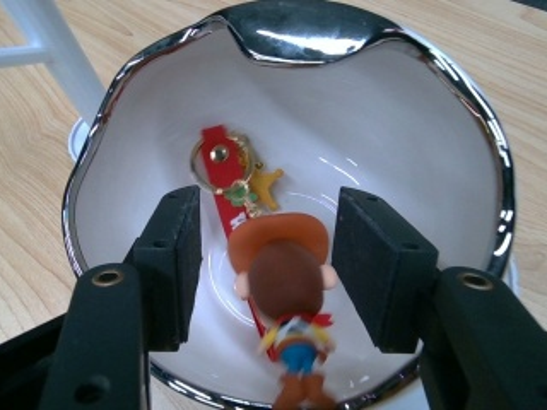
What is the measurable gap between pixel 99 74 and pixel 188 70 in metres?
0.177

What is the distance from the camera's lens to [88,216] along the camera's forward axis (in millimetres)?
120

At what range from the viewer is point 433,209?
0.375ft

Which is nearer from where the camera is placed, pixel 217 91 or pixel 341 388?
pixel 341 388

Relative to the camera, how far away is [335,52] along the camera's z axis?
98 mm

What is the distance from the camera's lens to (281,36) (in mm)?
101

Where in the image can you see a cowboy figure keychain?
(279, 274)

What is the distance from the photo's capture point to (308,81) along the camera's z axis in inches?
5.67

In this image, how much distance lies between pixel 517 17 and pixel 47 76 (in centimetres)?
34.0

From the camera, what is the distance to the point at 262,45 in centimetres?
10.1

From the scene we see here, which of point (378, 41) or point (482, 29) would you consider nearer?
point (378, 41)

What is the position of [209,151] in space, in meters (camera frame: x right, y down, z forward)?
(-0.030, -0.025, 0.171)

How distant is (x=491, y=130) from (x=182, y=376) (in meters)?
0.106

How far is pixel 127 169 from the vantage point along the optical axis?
5.62 inches

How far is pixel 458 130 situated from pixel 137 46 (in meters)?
0.256

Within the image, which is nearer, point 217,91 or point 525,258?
point 217,91

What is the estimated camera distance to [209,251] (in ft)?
0.611

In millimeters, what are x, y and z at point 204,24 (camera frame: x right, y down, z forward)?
(-22, -56, 114)
